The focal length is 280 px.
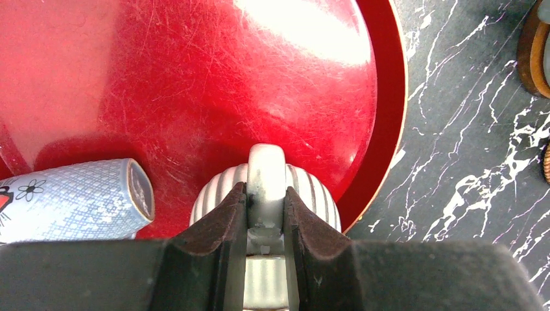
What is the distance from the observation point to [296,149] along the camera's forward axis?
0.227 m

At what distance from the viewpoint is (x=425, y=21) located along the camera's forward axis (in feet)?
0.656

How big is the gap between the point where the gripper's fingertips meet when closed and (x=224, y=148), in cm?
8.1

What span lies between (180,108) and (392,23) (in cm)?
15.1

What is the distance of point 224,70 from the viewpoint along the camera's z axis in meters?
0.194

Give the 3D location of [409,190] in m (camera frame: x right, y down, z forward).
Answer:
(0.133, 0.031, 0.267)

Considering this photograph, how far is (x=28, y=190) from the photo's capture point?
0.533 feet

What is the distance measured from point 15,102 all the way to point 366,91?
0.246m

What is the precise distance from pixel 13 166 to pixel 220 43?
0.175m

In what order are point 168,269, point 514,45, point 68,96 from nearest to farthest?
point 168,269
point 68,96
point 514,45

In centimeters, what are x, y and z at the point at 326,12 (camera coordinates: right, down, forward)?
(3.8, -9.7, 18.5)

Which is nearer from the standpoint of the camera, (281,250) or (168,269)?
(168,269)

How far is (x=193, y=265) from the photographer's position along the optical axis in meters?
0.045

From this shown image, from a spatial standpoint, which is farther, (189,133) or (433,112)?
(433,112)

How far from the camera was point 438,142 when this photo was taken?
0.811ft

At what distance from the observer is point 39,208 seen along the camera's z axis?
159 mm

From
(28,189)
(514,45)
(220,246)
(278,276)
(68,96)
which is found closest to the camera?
(220,246)

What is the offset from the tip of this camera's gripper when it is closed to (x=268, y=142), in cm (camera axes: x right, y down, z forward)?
(0.1, -3.0, 7.1)

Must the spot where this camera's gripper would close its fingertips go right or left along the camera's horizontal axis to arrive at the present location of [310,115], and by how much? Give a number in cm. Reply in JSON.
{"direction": "right", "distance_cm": 3.4}

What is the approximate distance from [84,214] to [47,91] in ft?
0.294

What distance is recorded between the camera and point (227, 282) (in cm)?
6.7

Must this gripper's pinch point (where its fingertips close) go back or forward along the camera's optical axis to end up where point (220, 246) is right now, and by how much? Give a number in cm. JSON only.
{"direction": "back", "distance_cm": 7.9}

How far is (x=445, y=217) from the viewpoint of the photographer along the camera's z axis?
288 mm

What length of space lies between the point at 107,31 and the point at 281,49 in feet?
0.367

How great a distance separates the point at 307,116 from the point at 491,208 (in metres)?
0.234

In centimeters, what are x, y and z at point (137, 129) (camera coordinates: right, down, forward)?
(-9.6, -2.1, 20.4)
